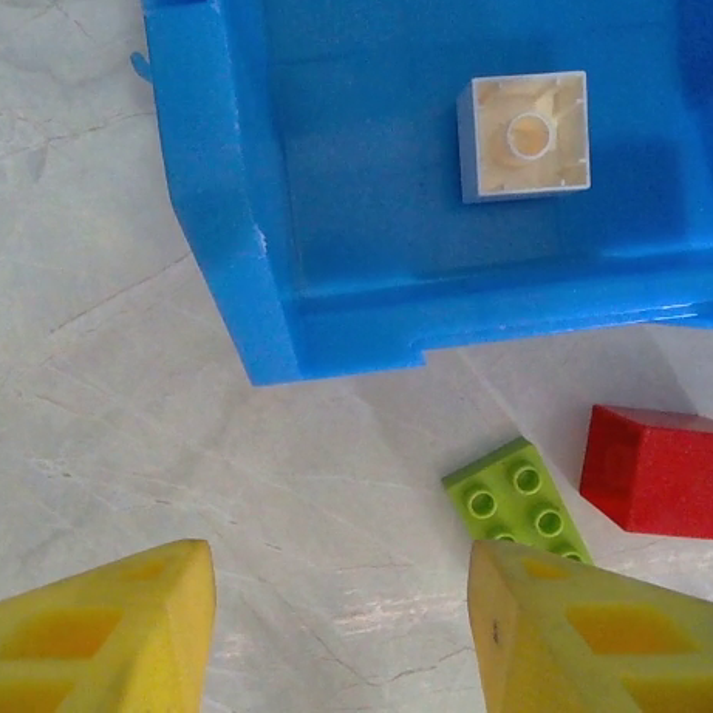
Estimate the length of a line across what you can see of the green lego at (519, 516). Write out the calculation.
Actual span ≈ 3.1 cm
Endpoints: (475, 539), (561, 496)
Span in pixels = sqrt((561 - 475)^2 + (539 - 496)^2) = 96 px
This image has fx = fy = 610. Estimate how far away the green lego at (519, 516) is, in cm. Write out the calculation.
Depth = focal length * actual span / span in pixels = 610 * 3.1 / 96 = 19.7 cm
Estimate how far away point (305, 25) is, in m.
0.183
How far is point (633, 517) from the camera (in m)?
0.174
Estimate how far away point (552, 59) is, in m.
0.186
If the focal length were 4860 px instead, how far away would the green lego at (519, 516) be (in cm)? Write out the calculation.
Depth = focal length * actual span / span in pixels = 4860 * 3.1 / 96 = 156.9 cm
